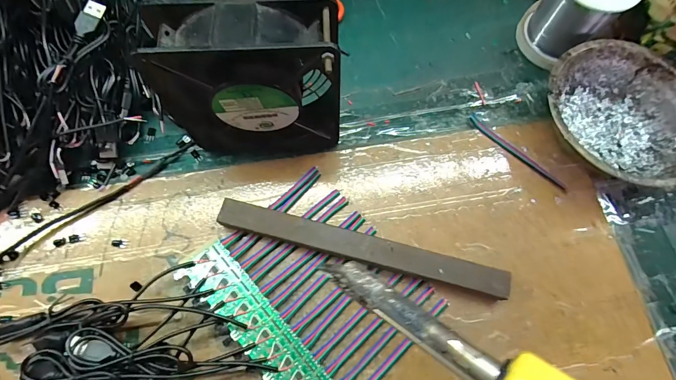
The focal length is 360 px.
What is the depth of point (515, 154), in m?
0.301
